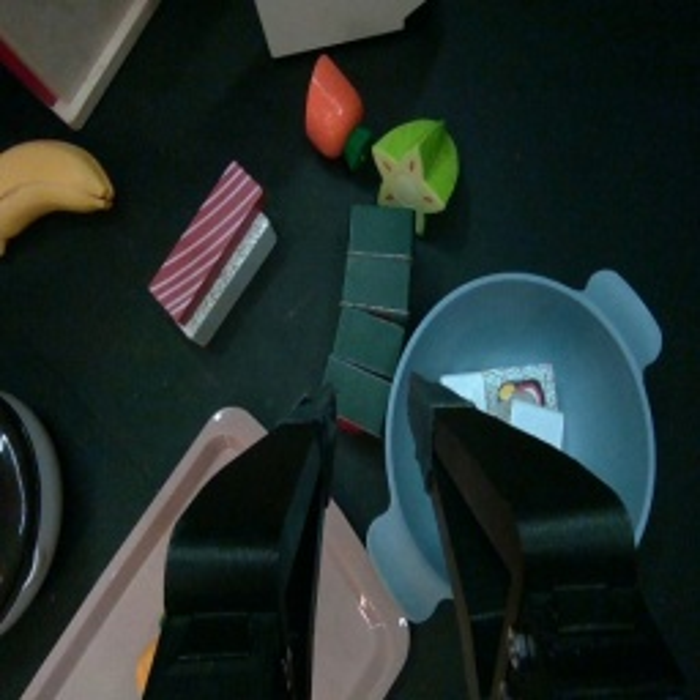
Can you see the blue bowl? (Y/N) Y
How far does the camera sit from the spot at column 665, row 337? The distance between the lens and the spot at column 665, row 337 is 9.1 inches.
the depth at the spot at column 56, row 255? From the viewpoint of this photo, the spot at column 56, row 255 is 11.0 inches away.
